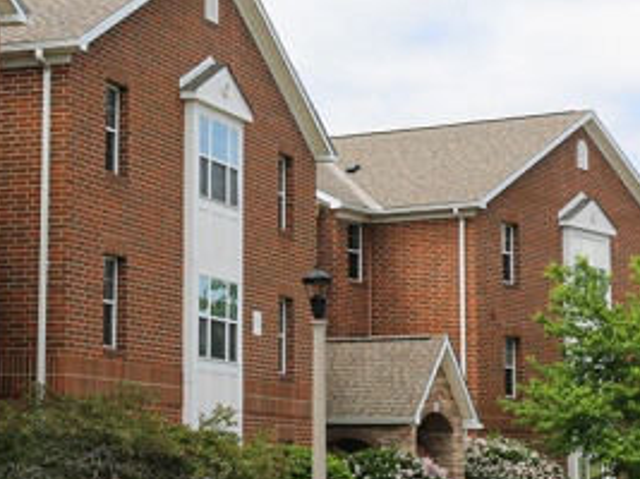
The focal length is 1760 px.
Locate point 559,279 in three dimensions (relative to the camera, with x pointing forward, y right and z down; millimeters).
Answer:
(39939, 5327, 886)

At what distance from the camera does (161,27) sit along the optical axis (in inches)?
1180

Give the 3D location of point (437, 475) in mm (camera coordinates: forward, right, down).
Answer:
(34497, 2271, 4592)

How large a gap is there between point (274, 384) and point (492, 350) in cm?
1031

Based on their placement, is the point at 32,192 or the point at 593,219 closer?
the point at 32,192

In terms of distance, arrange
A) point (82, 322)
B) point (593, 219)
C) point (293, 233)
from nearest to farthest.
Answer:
point (82, 322), point (293, 233), point (593, 219)

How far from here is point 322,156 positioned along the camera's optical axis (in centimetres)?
3625

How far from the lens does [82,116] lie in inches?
1081

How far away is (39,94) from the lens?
27272 millimetres

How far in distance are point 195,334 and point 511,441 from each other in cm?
1241

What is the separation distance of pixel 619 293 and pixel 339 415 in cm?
1372

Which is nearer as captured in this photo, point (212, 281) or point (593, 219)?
point (212, 281)

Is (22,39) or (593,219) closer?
(22,39)

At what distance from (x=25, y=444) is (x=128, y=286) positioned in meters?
6.68

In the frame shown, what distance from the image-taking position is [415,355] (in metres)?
36.9

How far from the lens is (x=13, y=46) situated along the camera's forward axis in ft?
89.4

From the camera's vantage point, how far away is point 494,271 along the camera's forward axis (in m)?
42.7

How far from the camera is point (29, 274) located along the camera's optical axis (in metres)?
27.0

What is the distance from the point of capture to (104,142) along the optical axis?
28.1 meters

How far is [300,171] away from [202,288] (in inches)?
201

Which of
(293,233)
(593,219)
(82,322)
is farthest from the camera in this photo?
(593,219)

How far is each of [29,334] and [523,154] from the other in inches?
792

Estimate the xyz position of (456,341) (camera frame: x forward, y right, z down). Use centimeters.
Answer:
(4208, 322, 241)
